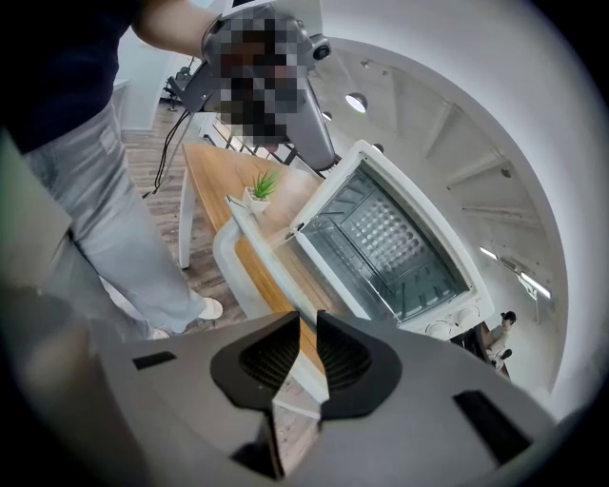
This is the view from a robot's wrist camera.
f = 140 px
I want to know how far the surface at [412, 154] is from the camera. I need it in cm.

Approximately 385.6 cm.

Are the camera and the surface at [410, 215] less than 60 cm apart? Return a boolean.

True

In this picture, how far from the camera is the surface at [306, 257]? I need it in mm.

Approximately 348 mm.

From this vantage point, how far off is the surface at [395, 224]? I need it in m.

Approximately 0.435 m.

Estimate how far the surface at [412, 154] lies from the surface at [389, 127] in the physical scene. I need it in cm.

Approximately 124.1 cm.

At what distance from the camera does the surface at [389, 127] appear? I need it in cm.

Approximately 388.4 cm.

